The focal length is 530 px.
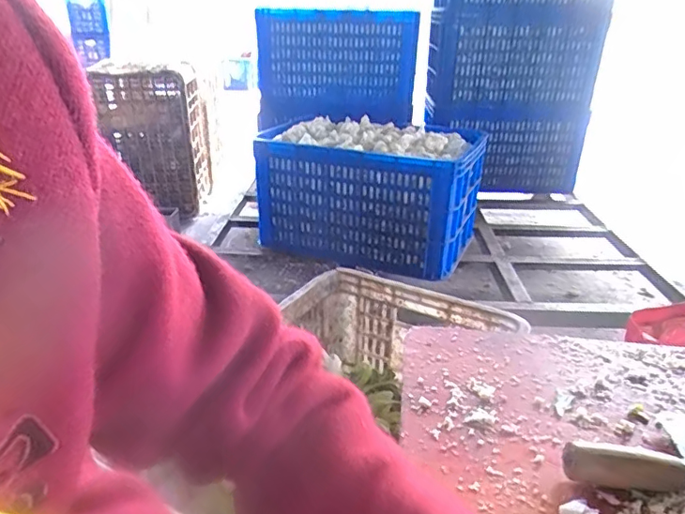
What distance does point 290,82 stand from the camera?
164.9cm

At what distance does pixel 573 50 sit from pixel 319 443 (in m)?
2.05

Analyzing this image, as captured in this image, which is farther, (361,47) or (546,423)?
(361,47)

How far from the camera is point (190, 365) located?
254 millimetres

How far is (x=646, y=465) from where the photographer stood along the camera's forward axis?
39.2 centimetres

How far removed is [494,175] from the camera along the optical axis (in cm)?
178.6

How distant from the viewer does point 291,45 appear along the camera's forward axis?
1632 millimetres

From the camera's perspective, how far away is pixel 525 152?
1.77m

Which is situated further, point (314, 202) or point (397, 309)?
point (314, 202)

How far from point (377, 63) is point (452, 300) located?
3.542 ft

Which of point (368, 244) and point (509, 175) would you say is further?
point (509, 175)

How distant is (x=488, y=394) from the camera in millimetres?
506

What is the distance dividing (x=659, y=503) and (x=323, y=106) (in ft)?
4.71

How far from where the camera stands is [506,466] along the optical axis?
0.43m

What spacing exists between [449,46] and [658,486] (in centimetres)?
162.6

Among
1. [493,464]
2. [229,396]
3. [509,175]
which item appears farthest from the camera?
[509,175]

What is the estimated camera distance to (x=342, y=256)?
1277 millimetres

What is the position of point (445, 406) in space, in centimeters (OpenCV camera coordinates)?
(9.5, 13.8, 49.2)

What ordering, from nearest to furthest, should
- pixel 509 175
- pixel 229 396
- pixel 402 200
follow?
pixel 229 396 < pixel 402 200 < pixel 509 175

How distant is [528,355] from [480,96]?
1.37 metres

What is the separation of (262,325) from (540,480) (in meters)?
0.27

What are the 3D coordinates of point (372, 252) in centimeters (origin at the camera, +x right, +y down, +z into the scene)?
(6.8, -1.0, 123.6)

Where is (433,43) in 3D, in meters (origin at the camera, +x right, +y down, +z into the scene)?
(0.317, -0.739, 1.848)
